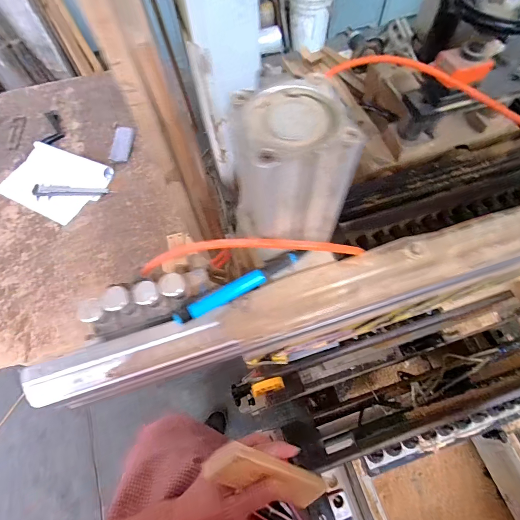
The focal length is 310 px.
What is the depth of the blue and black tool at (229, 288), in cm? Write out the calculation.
Edges: (174, 321), (300, 256)
True size parallel to the image plane ≈ 11.7 cm
Size in the image = sqrt((300 - 174)^2 + (321 - 256)^2) = 142 px
Depth = focal length * true size / size in the image = 310 * 11.7 / 142 = 25.5 cm
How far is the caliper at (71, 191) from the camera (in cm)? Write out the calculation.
Edges: (32, 189), (109, 193)
True size parallel to the image plane ≈ 24.7 cm
Size in the image = sqrt((109 - 32)^2 + (193 - 189)^2) = 77 px
Depth = focal length * true size / size in the image = 310 * 24.7 / 77 = 99.4 cm
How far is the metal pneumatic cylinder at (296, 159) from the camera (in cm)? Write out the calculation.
Edges: (296, 78), (296, 239)
True size parallel to the image plane ≈ 11.8 cm
Size in the image = 239 - 78 = 161 px
Depth = focal length * true size / size in the image = 310 * 11.8 / 161 = 22.7 cm
